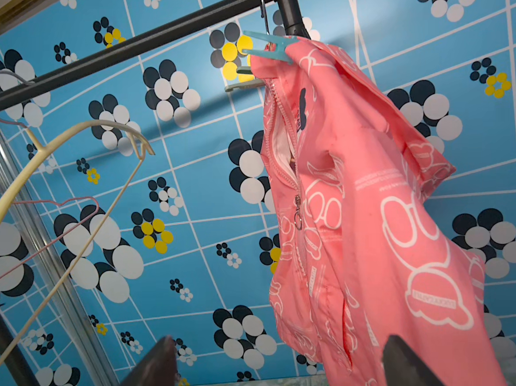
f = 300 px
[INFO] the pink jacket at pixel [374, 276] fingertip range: 108 mm.
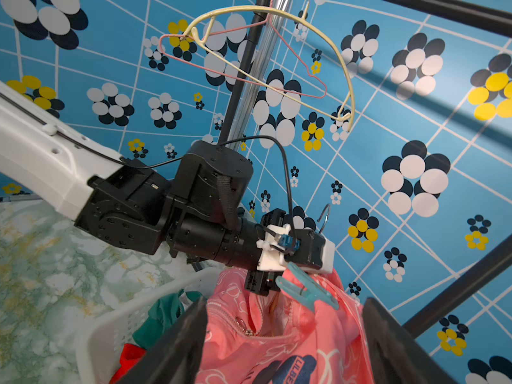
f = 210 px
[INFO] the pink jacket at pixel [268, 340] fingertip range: 189 mm.
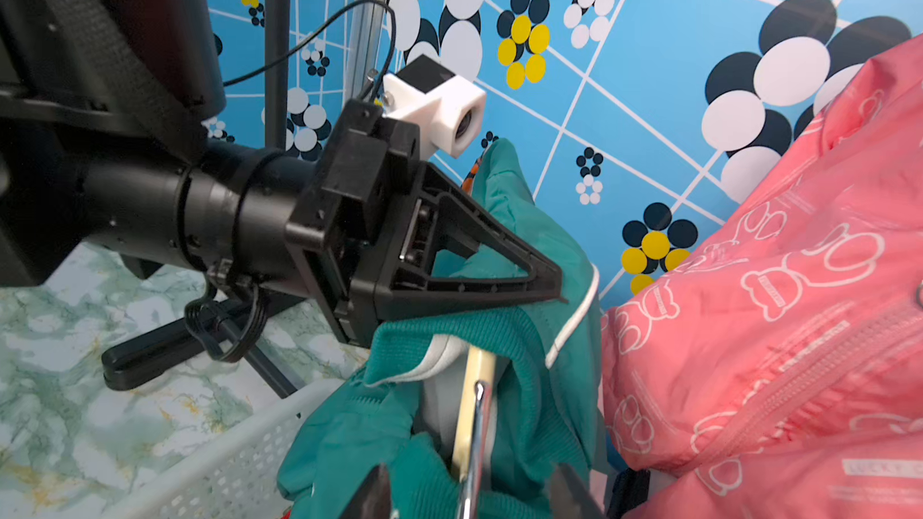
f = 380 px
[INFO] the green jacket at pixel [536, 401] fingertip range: 65 mm.
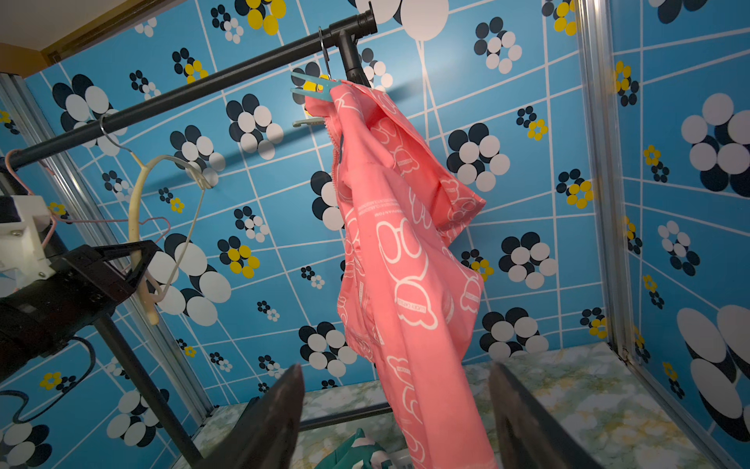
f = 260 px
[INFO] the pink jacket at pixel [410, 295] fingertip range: 66 mm.
